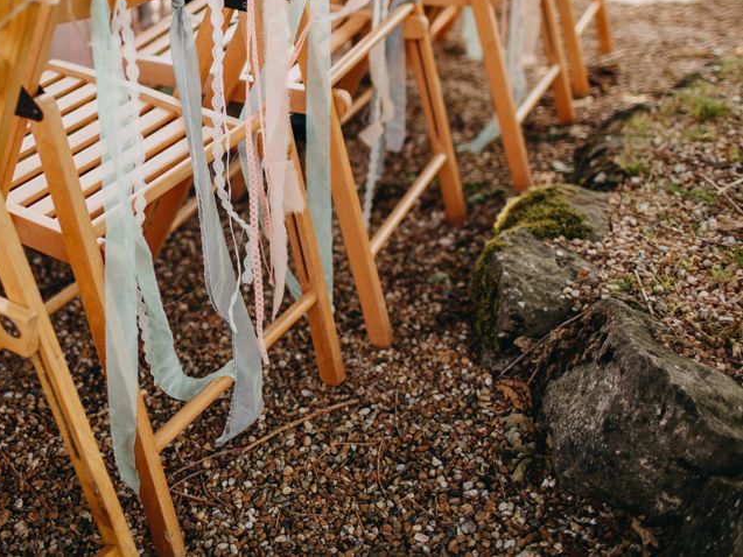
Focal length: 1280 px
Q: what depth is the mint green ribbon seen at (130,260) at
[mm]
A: 1469 mm
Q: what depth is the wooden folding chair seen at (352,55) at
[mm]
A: 1812 mm
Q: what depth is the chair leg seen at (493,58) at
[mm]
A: 2172 mm
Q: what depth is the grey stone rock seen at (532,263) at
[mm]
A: 1813 mm
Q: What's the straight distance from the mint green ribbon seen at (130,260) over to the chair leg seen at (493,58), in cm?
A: 91.8 cm
